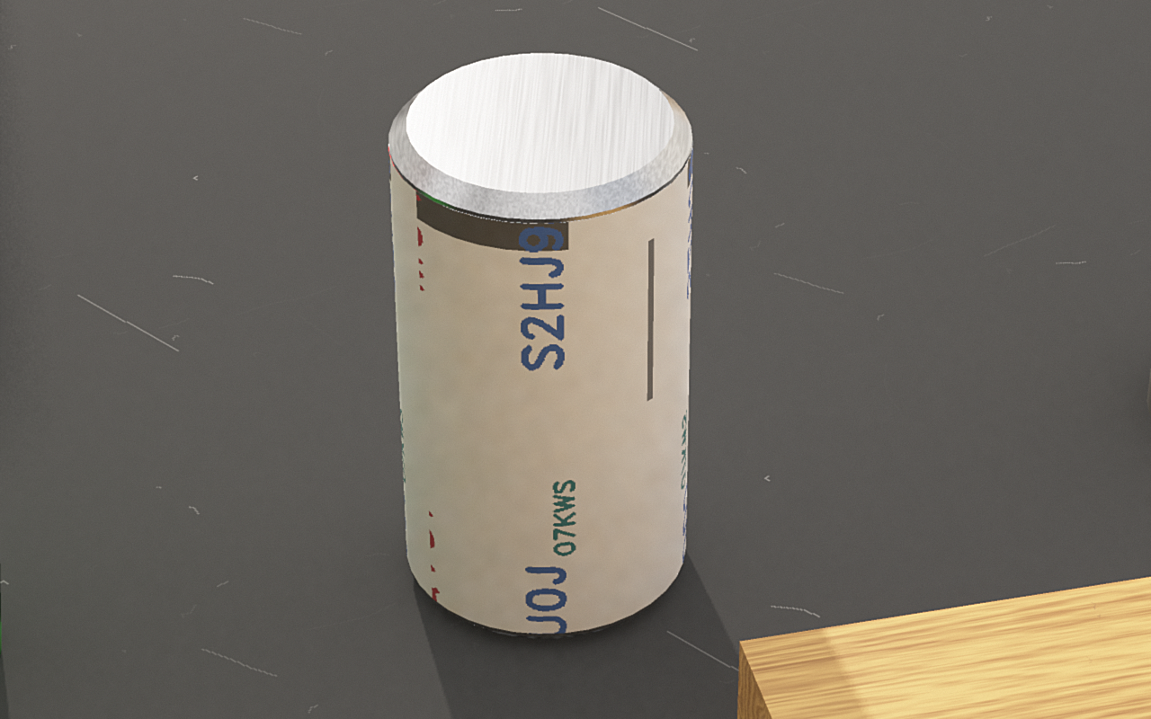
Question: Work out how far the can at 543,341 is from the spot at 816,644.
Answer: about 8.9 cm

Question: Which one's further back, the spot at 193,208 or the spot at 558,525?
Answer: the spot at 193,208

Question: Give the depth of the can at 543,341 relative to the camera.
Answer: about 70.8 cm

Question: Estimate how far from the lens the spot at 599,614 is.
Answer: about 75.5 cm

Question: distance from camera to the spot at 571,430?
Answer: about 72.3 cm

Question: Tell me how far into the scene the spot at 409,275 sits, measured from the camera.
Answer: about 71.8 cm

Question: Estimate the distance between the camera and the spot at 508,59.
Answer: about 73.6 cm

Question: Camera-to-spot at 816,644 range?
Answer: about 68.1 cm

